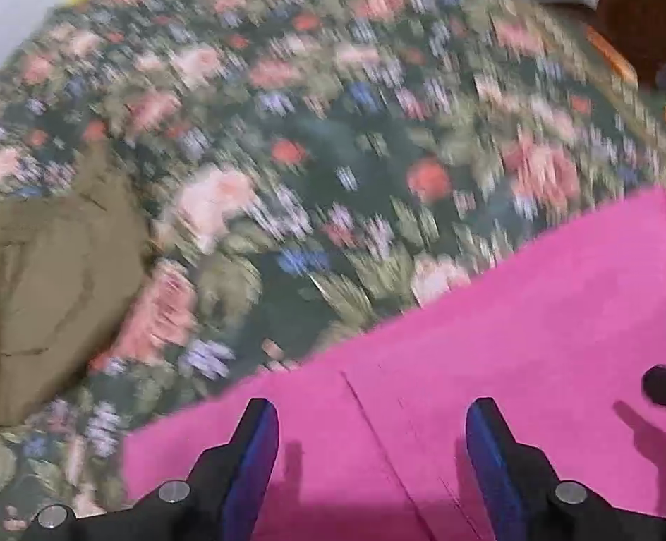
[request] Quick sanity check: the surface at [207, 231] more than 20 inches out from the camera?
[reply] no
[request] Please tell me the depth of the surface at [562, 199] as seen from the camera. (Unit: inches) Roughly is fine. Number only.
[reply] 10
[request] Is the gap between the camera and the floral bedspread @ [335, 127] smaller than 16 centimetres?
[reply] no
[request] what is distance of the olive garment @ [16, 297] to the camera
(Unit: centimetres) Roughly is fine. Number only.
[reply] 31
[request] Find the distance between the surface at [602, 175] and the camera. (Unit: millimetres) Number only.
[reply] 262
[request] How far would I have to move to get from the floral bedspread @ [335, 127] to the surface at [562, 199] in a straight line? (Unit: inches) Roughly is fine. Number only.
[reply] 6
